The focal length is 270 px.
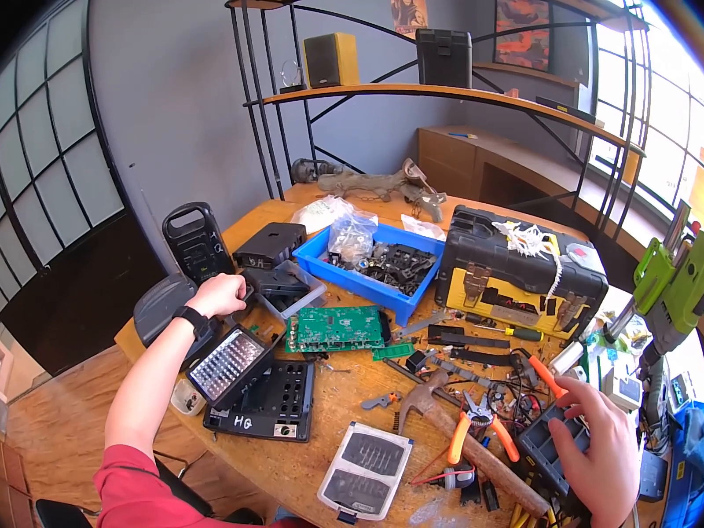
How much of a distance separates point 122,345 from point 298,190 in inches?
42.50

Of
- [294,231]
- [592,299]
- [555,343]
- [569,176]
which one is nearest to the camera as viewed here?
[592,299]

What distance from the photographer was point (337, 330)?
18.45 inches

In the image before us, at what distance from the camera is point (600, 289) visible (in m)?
0.344

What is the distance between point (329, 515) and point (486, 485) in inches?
9.50

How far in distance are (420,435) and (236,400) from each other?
0.312 m

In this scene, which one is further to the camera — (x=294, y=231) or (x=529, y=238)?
(x=294, y=231)

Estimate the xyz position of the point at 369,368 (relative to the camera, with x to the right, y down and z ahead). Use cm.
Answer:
(3.2, 18.9, 46.5)

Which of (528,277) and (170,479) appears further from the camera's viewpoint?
(170,479)

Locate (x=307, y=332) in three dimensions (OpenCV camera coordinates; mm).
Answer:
(-79, 121, 464)

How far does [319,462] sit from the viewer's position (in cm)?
33.6

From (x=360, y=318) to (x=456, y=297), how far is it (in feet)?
0.656

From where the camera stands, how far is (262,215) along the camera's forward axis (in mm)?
935

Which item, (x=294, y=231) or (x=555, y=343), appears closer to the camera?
(x=555, y=343)

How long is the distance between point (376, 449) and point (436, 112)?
2.312m

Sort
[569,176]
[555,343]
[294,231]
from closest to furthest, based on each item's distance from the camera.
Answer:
1. [555,343]
2. [294,231]
3. [569,176]

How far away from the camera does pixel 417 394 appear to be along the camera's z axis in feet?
1.277

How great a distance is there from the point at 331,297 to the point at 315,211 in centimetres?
34.1

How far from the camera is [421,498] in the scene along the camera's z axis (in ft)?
0.908

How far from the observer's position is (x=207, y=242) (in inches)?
24.02

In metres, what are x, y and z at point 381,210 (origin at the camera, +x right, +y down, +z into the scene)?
(0.122, -0.223, 1.102)

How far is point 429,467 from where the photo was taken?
31.5 centimetres

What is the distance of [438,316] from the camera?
548mm
